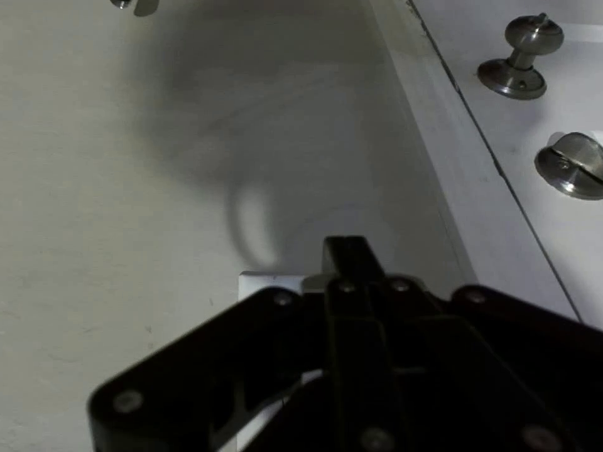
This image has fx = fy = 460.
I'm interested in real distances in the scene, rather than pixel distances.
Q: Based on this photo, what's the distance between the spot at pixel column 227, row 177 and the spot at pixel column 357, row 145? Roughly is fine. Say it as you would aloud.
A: twelve centimetres
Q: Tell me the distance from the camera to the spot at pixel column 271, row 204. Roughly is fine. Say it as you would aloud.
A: thirty-three centimetres
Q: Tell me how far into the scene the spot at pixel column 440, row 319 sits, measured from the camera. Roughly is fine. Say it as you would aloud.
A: eleven centimetres
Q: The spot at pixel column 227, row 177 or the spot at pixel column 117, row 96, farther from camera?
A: the spot at pixel column 117, row 96
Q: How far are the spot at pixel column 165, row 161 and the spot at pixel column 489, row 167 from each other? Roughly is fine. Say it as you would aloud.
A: twenty-six centimetres
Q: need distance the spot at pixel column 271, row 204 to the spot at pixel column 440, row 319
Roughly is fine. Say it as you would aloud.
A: twenty-three centimetres
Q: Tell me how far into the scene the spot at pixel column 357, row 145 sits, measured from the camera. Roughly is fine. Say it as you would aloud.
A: thirty-nine centimetres
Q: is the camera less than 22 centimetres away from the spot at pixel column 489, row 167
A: no
